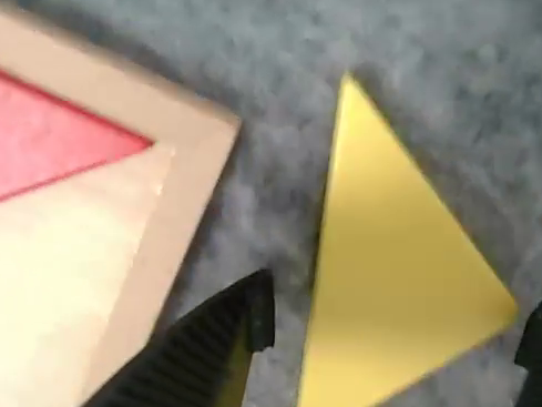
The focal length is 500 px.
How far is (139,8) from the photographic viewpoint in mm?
101

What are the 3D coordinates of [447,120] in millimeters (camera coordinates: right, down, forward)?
(37, -18, 104)

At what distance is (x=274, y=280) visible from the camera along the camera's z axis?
4.68 inches

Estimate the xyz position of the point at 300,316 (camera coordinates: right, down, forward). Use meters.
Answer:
(0.007, 0.028, 0.122)

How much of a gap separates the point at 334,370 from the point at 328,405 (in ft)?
0.03

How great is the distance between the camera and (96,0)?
0.10 metres

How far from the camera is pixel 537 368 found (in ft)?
0.29

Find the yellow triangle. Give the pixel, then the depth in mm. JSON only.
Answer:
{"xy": [390, 275], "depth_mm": 106}

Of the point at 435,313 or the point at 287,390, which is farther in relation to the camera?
the point at 287,390

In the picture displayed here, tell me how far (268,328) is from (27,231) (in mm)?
57

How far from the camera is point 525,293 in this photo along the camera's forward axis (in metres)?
0.12

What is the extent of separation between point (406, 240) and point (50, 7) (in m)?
0.09

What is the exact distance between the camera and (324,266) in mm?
106

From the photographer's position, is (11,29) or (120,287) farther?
(120,287)

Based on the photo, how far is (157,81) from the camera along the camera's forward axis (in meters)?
0.10

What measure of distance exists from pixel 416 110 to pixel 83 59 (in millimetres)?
65

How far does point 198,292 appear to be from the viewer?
0.12m
